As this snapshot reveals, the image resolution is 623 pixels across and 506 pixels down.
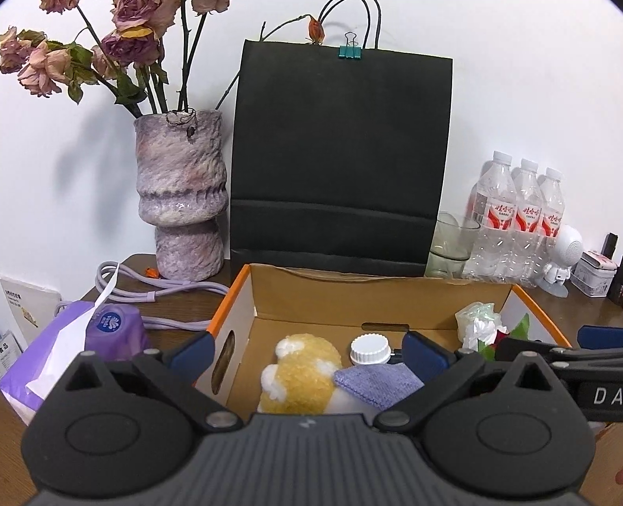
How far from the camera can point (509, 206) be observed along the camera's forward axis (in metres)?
0.389

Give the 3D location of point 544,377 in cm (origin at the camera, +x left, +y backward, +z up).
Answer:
(-7.3, -6.4, -3.8)

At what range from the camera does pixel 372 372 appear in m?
0.182

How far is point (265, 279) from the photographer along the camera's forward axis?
1.050 ft

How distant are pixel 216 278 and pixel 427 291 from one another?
0.293 metres

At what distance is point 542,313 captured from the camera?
24.4 cm

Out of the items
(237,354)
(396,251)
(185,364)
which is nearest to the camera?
(185,364)

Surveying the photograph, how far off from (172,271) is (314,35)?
381 millimetres

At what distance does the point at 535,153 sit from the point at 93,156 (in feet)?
2.743

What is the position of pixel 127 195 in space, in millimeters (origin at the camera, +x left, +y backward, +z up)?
(347, -470, 110)

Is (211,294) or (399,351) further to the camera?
(211,294)

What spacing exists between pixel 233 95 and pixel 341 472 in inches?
18.18

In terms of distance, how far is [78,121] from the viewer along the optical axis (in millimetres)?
409

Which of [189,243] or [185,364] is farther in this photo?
[189,243]

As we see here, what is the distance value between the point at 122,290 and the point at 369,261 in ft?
1.169

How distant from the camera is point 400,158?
0.320 meters

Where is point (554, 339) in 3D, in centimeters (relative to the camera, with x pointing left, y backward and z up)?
(-25.1, -21.5, -8.6)

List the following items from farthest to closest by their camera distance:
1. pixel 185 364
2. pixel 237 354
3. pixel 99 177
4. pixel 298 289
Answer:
pixel 99 177, pixel 298 289, pixel 237 354, pixel 185 364

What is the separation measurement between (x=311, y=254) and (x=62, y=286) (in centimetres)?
69.9

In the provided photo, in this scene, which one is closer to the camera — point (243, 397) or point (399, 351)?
point (243, 397)

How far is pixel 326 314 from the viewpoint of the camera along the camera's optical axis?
1.092 feet

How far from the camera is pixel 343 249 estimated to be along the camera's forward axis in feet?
1.215

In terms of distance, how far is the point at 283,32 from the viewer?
345 mm
